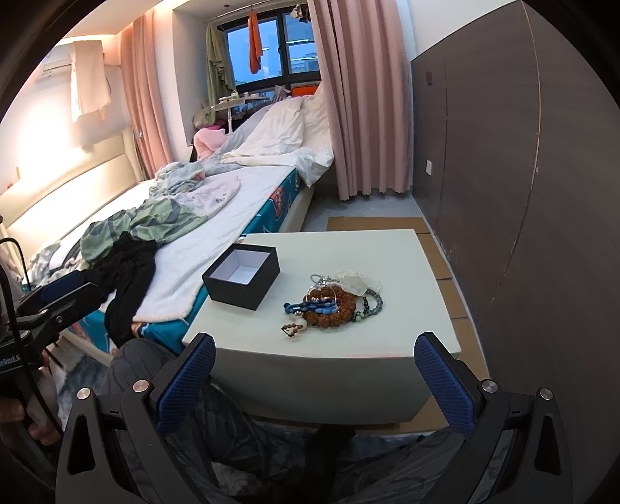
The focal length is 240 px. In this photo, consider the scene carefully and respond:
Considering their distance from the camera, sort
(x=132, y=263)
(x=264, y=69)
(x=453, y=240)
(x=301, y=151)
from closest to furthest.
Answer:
(x=132, y=263) < (x=453, y=240) < (x=301, y=151) < (x=264, y=69)

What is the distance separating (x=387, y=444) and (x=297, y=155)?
148.2 cm

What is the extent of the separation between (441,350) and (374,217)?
1623 mm

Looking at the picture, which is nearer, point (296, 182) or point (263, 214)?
point (263, 214)

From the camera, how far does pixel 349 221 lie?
1.618m

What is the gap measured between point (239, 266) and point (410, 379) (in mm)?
410

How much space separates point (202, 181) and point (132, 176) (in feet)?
4.965

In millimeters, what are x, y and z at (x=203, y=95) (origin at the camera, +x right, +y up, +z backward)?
(-1220, 1904, -1934)

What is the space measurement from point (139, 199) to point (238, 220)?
1.300 m

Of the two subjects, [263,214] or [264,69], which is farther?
[264,69]

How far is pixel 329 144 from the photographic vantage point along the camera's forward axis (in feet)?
5.139

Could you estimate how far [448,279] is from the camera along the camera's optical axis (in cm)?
103.1

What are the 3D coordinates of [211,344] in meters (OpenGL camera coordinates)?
(-0.050, -0.038, -0.105)

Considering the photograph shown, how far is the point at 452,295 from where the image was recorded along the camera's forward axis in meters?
0.946

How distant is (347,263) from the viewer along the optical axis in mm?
488

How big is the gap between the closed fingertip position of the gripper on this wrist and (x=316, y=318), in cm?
23.2

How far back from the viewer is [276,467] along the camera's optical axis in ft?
1.094

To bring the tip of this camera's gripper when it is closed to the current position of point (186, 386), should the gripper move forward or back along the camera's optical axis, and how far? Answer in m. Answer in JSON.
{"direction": "back", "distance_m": 0.052}

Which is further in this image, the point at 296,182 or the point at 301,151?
the point at 301,151

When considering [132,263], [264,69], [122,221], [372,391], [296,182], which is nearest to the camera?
[372,391]

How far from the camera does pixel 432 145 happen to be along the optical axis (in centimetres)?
122.9

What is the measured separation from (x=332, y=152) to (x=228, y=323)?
4.845 feet

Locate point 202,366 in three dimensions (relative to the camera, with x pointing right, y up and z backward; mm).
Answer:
(-50, -45, -92)

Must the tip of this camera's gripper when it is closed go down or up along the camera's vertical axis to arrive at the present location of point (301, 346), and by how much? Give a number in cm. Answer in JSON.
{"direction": "down", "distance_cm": 7.9}

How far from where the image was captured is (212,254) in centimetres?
56.7

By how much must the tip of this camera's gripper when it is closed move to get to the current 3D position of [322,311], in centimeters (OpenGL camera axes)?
(1.2, -3.3, -23.1)

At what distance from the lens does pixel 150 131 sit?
1.679 meters
